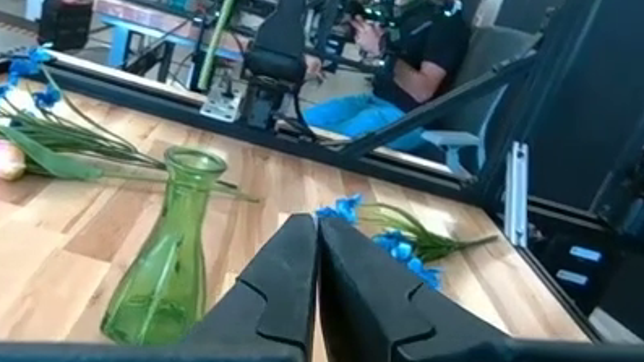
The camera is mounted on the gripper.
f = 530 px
What depth does the camera see the spot at (13, 122) at in inches? Leave out the unit.
19.0
From the viewpoint of this shot, is the spot at (85, 187) under 34 inches away?
yes
Which one is less deep in the scene, the spot at (588, 5) or the spot at (399, 250)?
spot at (399, 250)
